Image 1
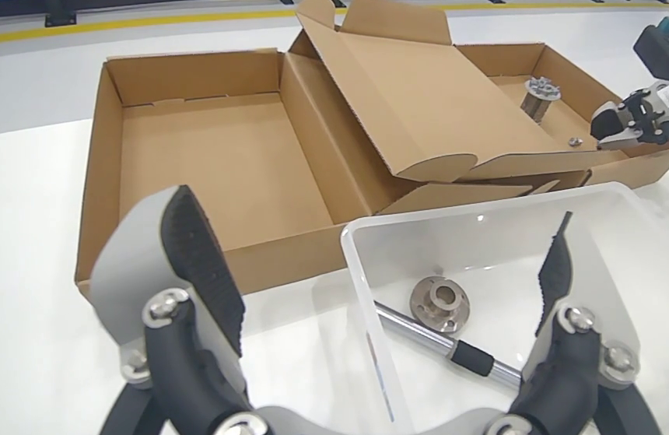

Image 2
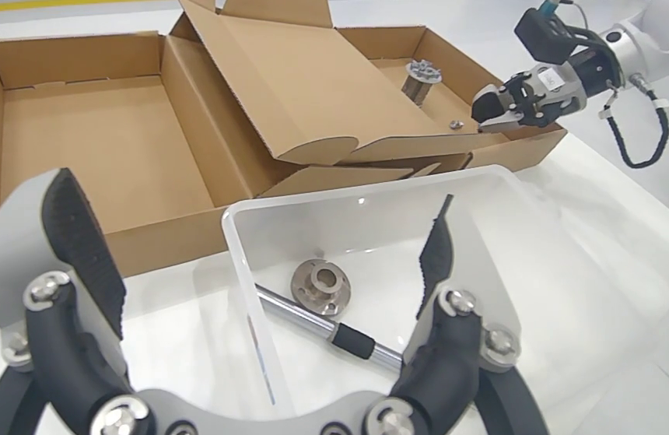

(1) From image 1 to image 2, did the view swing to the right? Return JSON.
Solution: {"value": "yes"}
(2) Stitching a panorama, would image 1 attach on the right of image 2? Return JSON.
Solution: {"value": "no"}
